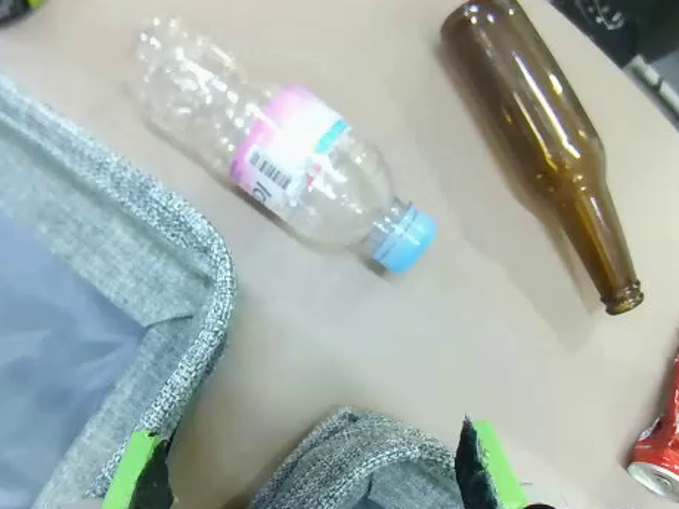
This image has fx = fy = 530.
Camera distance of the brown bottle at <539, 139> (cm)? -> 27.4 cm
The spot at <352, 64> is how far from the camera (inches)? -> 11.8 in
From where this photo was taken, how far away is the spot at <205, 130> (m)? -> 0.252 m
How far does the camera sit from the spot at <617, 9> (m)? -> 0.810 m
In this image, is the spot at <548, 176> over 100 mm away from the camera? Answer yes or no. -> yes
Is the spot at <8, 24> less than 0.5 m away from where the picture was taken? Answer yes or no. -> yes
